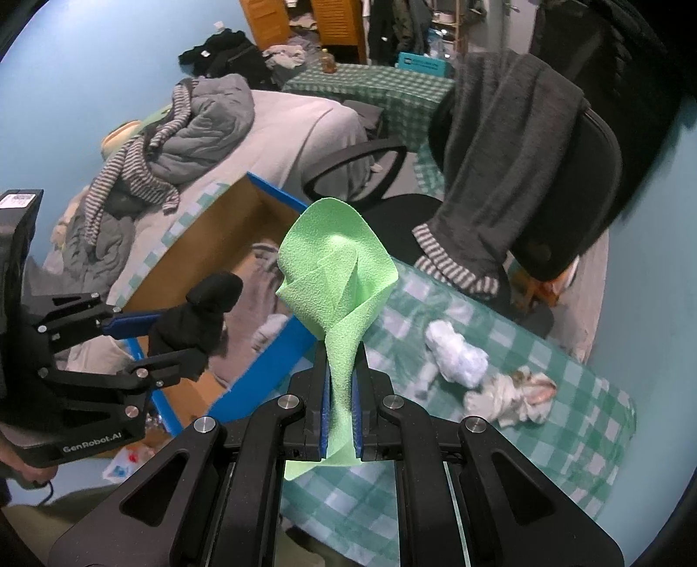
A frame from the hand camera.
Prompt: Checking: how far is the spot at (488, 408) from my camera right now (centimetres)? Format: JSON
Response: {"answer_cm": 23.8}

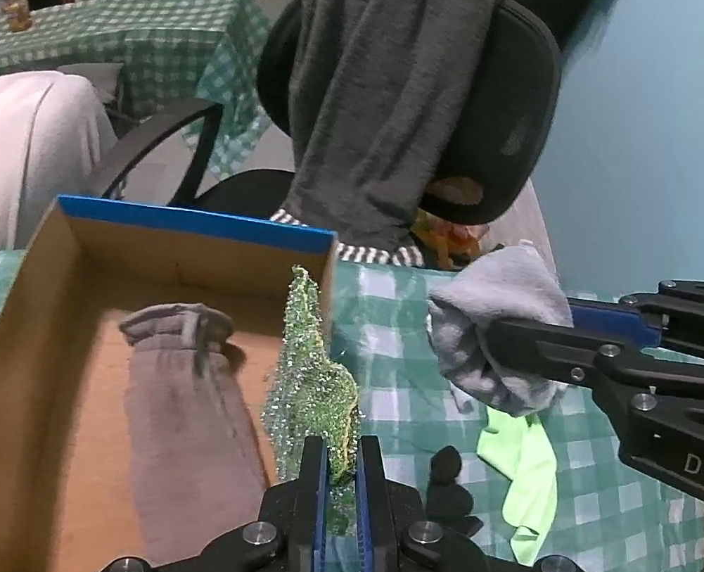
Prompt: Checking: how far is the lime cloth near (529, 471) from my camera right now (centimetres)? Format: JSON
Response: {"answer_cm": 35.4}

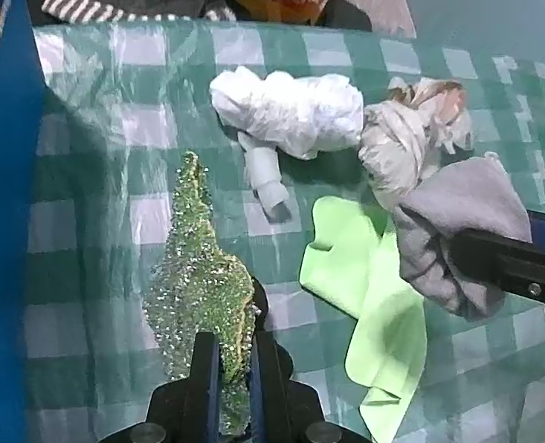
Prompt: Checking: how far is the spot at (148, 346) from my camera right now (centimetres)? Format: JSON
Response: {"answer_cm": 24.2}

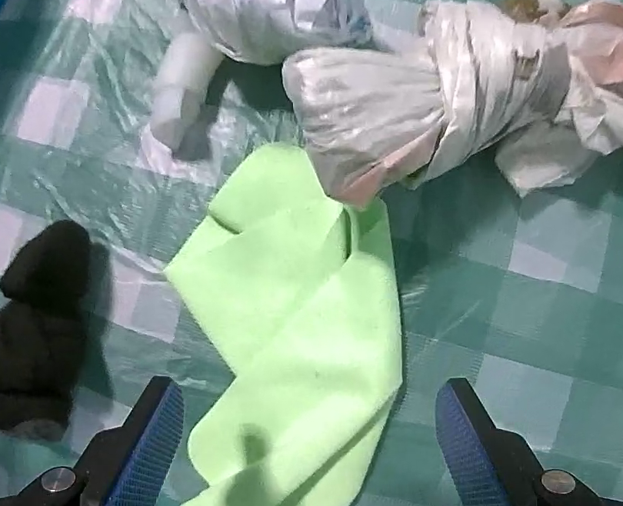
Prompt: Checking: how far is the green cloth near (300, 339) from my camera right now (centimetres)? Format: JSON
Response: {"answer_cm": 15.1}

